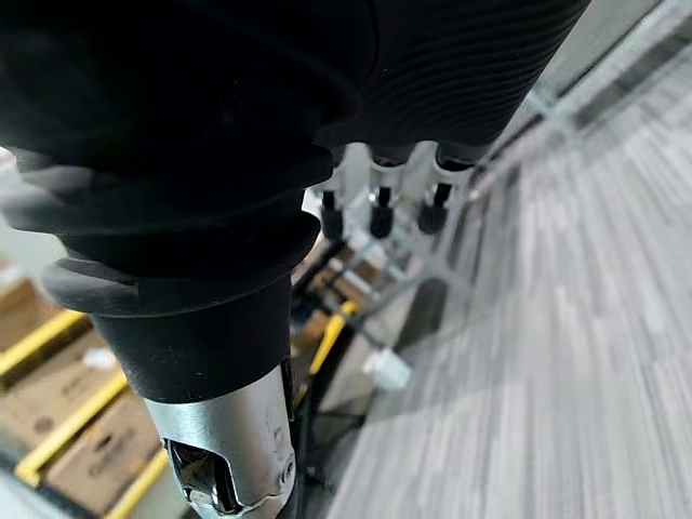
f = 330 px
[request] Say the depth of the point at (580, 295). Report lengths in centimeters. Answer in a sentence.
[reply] Looking through the camera, the point at (580, 295) is about 90.8 cm away.
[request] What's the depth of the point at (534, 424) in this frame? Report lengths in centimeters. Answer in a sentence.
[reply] As far as I can tell, the point at (534, 424) is 76.3 cm from the camera.
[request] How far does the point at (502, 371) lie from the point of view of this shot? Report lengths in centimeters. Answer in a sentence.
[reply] As far as I can tell, the point at (502, 371) is 96.3 cm from the camera.
